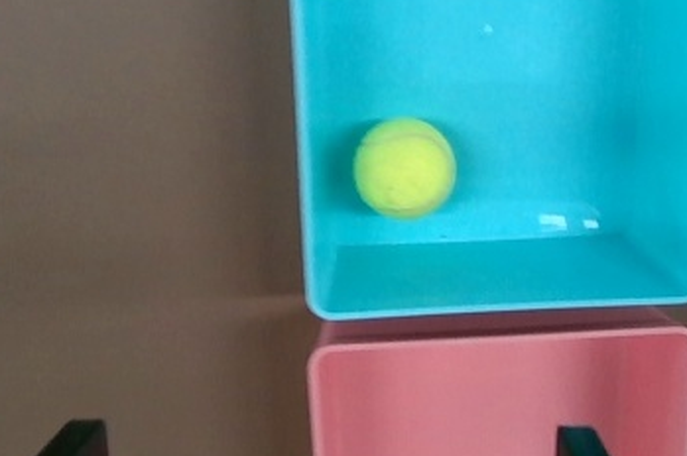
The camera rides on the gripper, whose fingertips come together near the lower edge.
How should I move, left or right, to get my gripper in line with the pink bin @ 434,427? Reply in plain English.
In this image, the pink bin @ 434,427 sits on the gripper's right.
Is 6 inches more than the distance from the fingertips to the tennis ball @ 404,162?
no
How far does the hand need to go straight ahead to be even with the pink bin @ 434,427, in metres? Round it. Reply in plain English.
For the fingertips to be even with the pink bin @ 434,427, the arm must advance 0.39 metres.
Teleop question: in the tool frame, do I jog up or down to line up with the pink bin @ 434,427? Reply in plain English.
To aim directly at the pink bin @ 434,427, the end effector must shift, in its own frame, down.
